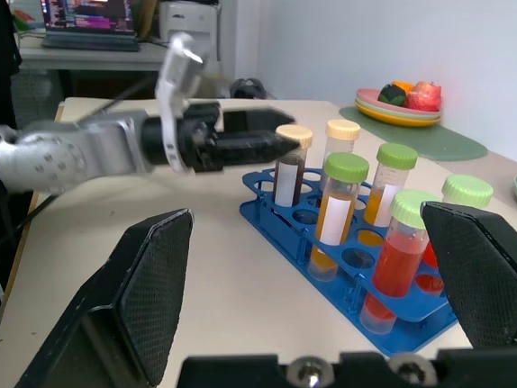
grip width for the green cap @ <345, 166> ... 3.4 centimetres
the green cap @ <345, 166> z-depth ... 28.0 centimetres
